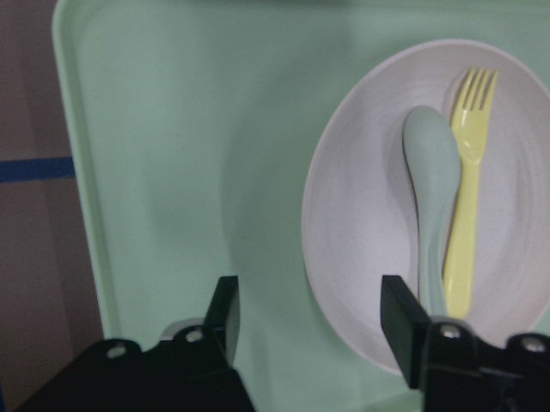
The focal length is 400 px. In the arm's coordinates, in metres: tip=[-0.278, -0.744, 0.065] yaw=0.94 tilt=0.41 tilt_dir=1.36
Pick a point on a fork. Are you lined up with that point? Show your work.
Fork: pixel (474, 102)
Spot straight below the gripper: (271, 276)
Gap right in the image ≈ 0.117 m
Gap up in the image ≈ 0.093 m
Image right, in the arm's axes = (cos(yaw), sin(yaw)) = (cos(0.94), sin(0.94)) = (0.590, 0.808)
Image up, in the arm's axes = (-sin(yaw), cos(yaw)) = (-0.808, 0.590)
Move = gap right * image right + gap up * image up = 0.117 * (0.590, 0.808) + 0.093 * (-0.808, 0.590) = (-0.006, 0.149) m
Target = tip + move = (-0.278, -0.744) + (-0.006, 0.149) = (-0.284, -0.595) m
Distance to move = sqrt((-0.006)^2 + 0.149^2) = 0.149 m
Lined up (within 0.02 m)? 0.149 >= 0.02, so no
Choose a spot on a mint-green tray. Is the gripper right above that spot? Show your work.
Mint-green tray: pixel (201, 103)
Spot straight below the gripper: (271, 276)
Gap right in the image ≈ -0.034 m
Gap up in the image ≈ 0.085 m
Image right, in the arm's axes = (cos(yaw), sin(yaw)) = (cos(0.94), sin(0.94)) = (0.590, 0.808)
Image up, in the arm's axes = (-sin(yaw), cos(yaw)) = (-0.808, 0.590)
Move = gap right * image right + gap up * image up = -0.034 * (0.590, 0.808) + 0.085 * (-0.808, 0.590) = (-0.089, 0.023) m
Target = tip + move = (-0.278, -0.744) + (-0.089, 0.023) = (-0.367, -0.721) m
Distance to move = sqrt((-0.089)^2 + 0.023^2) = 0.092 m
Lined up (within 0.02 m)? 0.092 >= 0.02, so no
